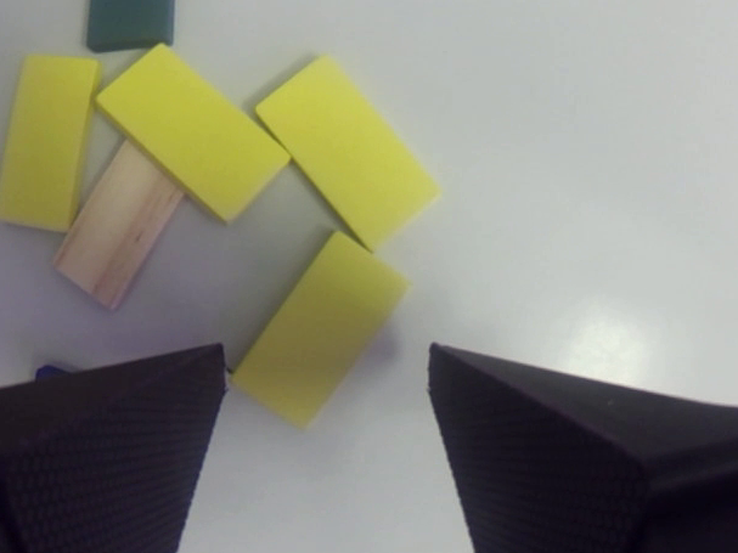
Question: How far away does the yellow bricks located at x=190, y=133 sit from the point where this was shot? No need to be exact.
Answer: 11 cm

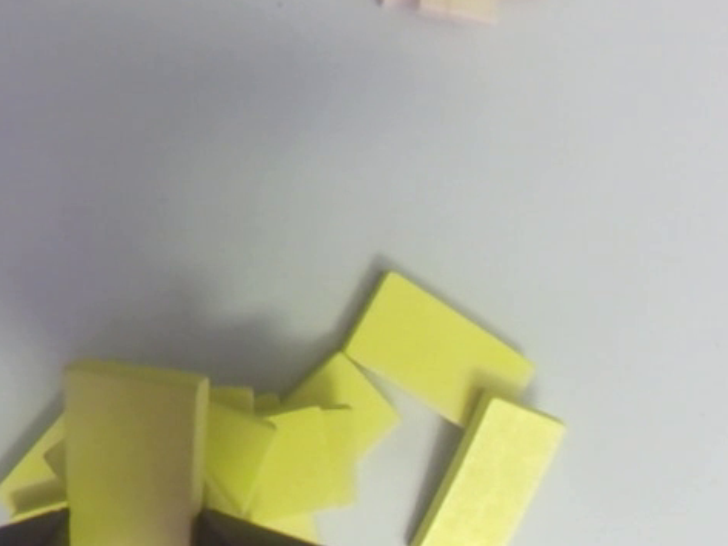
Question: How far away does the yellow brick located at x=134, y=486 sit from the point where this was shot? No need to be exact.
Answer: 12 cm

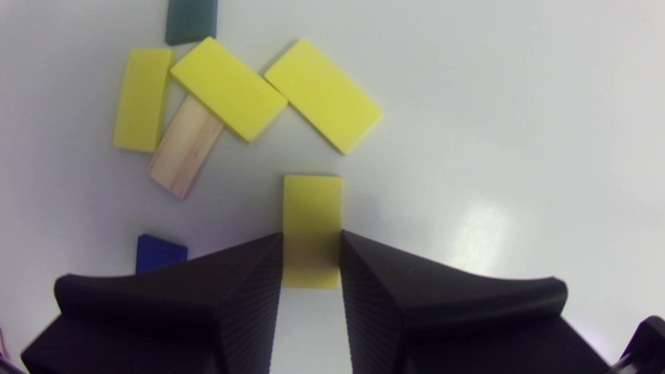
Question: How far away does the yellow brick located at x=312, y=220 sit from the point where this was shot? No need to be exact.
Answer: 13 cm

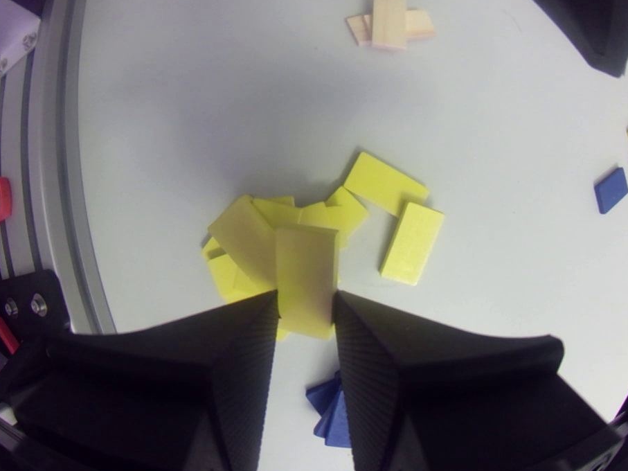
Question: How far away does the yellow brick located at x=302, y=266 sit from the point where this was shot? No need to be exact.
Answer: 12 cm

